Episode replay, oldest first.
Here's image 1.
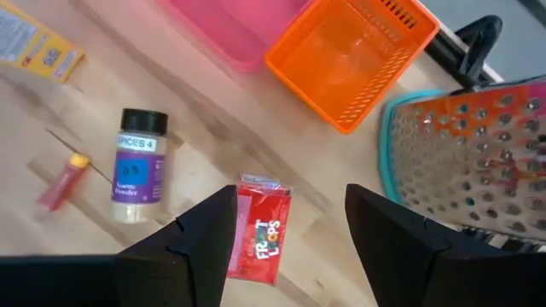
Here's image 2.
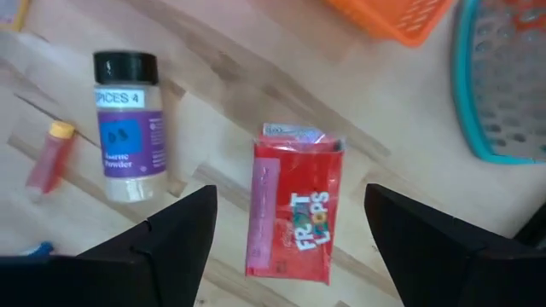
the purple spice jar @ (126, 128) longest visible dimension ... 11.0 cm
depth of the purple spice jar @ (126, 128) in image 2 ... 19.7 cm
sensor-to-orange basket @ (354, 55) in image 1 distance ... 32.8 cm
